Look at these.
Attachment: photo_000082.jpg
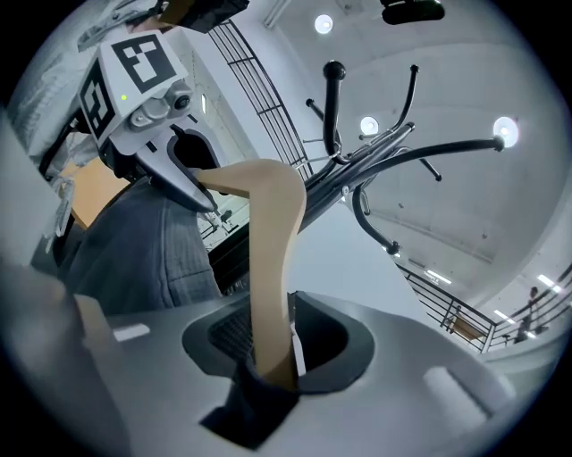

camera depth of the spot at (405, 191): 352 cm.
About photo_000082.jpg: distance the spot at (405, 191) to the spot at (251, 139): 491 cm.
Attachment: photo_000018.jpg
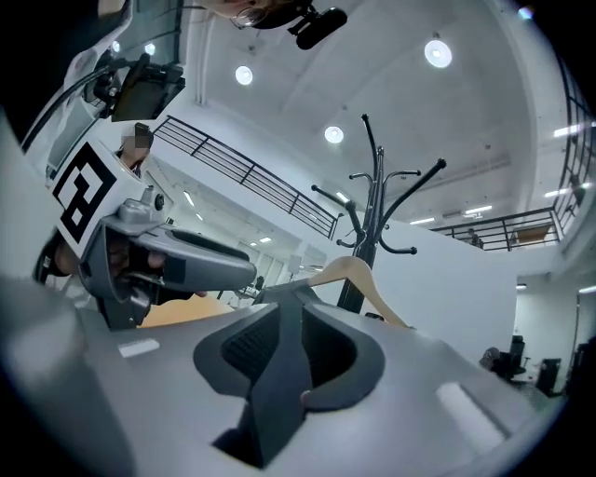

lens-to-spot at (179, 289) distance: 8 cm.
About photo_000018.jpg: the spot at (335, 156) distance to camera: 427 cm.
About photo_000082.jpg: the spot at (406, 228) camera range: 423 cm.
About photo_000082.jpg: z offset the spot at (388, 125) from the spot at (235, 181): 253 cm.
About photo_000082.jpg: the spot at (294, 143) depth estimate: 331 cm.
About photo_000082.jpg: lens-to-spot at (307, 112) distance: 310 cm.
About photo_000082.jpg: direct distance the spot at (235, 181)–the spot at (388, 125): 469 cm.
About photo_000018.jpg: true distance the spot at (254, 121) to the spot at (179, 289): 534 cm.
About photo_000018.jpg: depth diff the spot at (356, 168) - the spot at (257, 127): 69 cm.
